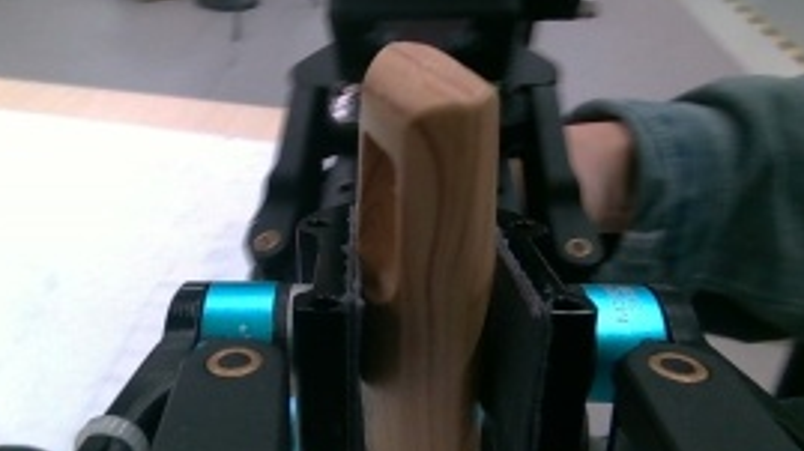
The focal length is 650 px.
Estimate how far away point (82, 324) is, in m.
0.379
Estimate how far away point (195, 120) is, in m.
0.591
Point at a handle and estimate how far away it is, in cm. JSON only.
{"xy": [428, 103], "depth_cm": 7.0}
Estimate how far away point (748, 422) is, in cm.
6.3
